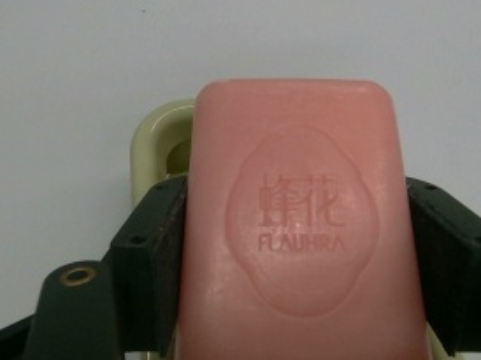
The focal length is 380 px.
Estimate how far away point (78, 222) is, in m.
0.147
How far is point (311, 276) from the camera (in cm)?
7.6
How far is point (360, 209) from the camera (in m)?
0.081
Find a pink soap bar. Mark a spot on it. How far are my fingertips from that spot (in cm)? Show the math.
Where the fingertips would meet: at (283, 208), depth ≈ 11.4 cm
Pink soap bar: at (301, 313), depth ≈ 7.4 cm
Ahead = object depth - fingertip depth = 7.4 - 11.4 = -4.0 cm
Right of the fingertips ≈ 0.0 cm
Down from the fingertips ≈ 1.8 cm
Straight-line distance = √(ahead² + right² + down²) = √((-4.0)² + 0.0² + 1.8²) = 4.4 cm
